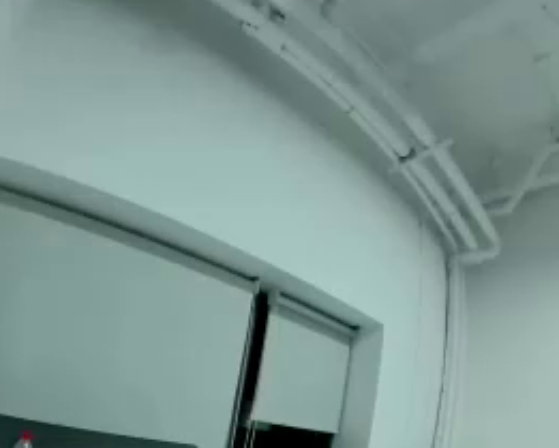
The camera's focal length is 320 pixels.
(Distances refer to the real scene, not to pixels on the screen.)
[request] Please estimate how far the spot at [390, 397] lies from the spot at [91, 344]. Tell me briefly.
[reply] Just about 171 centimetres.
[request] At what distance from the camera does the spot at [91, 344] appear? Tell me briefly.
[reply] It's about 92 centimetres away.
[request] Need the farther of the spot at [365, 151] and the spot at [225, 271] from the camera. Tell me briefly.
[reply] The spot at [365, 151] is further.
[request] Can you tell me whether the spot at [418, 215] or the spot at [435, 416] is closer to the camera? Tell me briefly.
[reply] The spot at [435, 416] is nearer the lens.
[request] The spot at [275, 284] from the spot at [225, 271], distance? Tell me briefly.
[reply] I get 27 centimetres.
